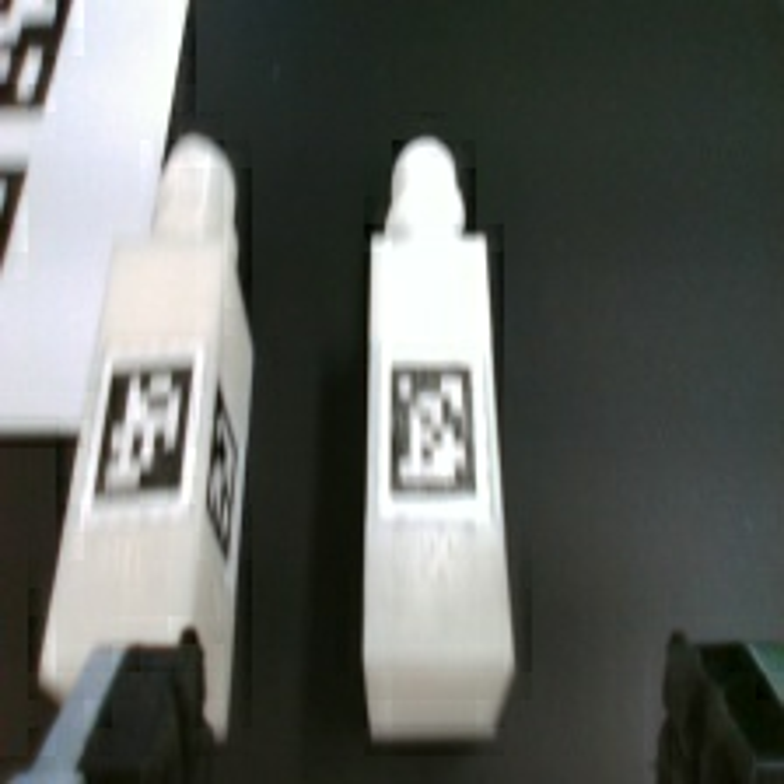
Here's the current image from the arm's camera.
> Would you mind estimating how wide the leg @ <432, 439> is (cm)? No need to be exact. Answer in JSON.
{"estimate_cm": 3}
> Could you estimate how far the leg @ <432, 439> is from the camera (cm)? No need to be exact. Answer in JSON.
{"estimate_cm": 12}
